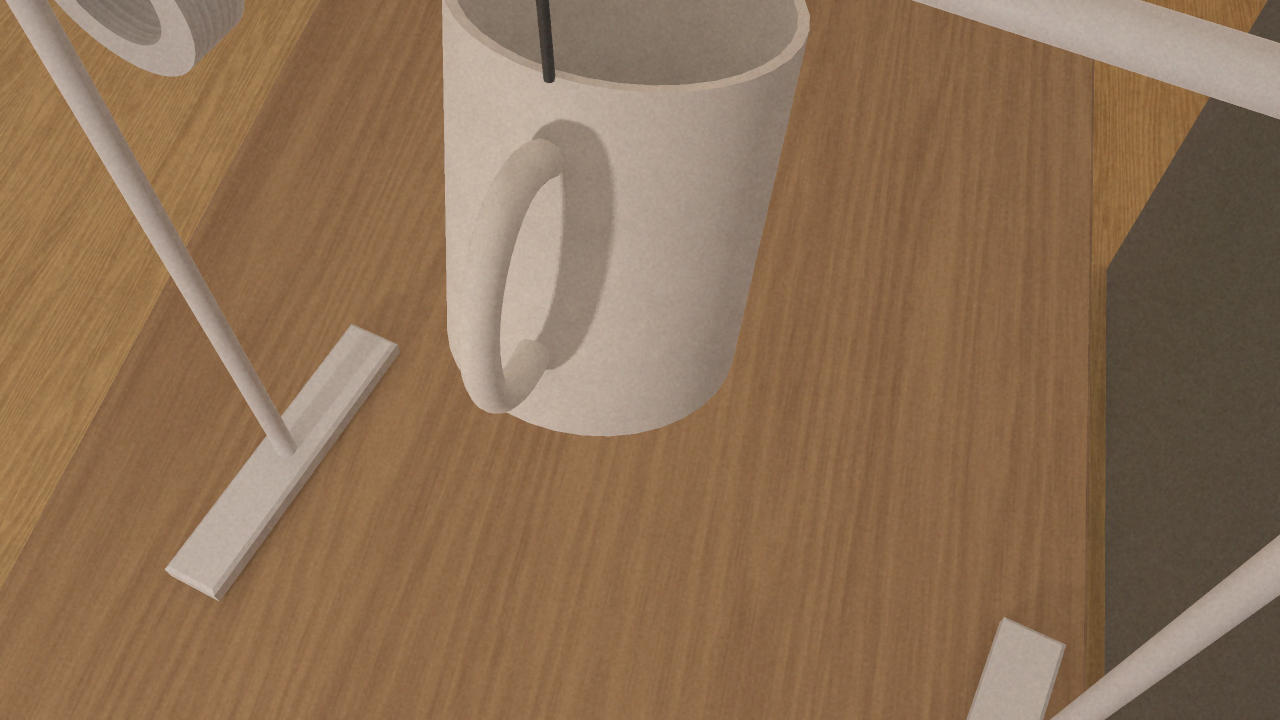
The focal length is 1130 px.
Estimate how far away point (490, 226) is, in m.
0.246
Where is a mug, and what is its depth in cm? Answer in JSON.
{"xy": [611, 200], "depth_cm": 26.9}
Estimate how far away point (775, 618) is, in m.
0.545
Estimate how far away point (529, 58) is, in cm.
33.1
